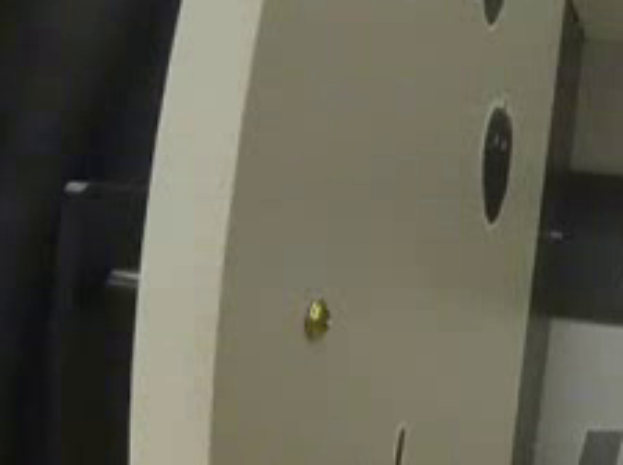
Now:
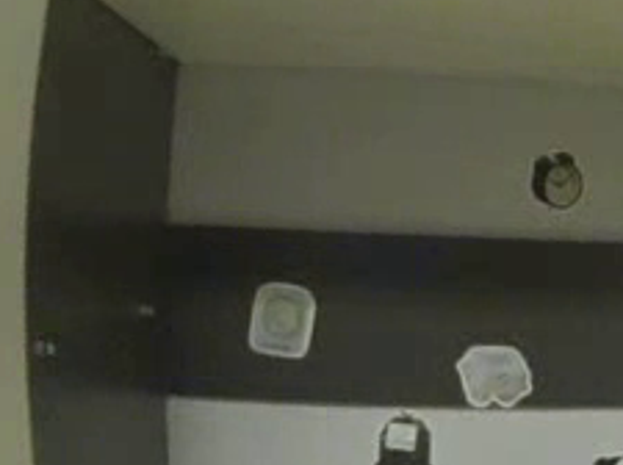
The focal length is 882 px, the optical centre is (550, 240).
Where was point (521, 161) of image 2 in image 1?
out of view
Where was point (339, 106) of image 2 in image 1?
out of view
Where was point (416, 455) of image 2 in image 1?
out of view
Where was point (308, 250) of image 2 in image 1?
out of view
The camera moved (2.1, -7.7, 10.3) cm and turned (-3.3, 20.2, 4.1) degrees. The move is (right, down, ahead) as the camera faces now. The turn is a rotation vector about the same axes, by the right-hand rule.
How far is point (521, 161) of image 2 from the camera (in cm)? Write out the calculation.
Same point in image 1: out of view, so can't triangulate
Depth ≈ 54.7 cm
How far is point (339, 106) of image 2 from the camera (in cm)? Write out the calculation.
Same point in image 1: out of view, so can't triangulate
Depth ≈ 52.4 cm
